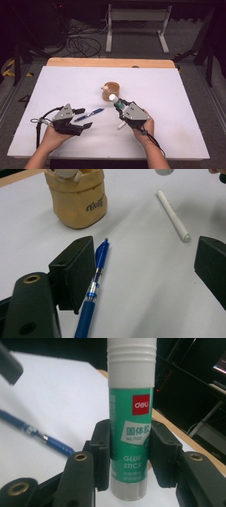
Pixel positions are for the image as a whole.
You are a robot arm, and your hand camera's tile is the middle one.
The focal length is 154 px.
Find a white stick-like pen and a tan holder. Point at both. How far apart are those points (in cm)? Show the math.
White stick-like pen: at (172, 214), depth: about 25.8 cm
Tan holder: at (78, 201), depth: about 20.8 cm
Offset in the image plane: about 14.0 cm
Depth offset = 25.8 - 20.8 = 5.0 cm
Distance = sqrt(offset in the image plane^2 + depth offset^2) = sqrt(14.0^2 + 5.0^2) = 14.9 cm
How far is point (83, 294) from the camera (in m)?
0.089
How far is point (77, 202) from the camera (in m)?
0.208
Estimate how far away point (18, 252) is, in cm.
20.7
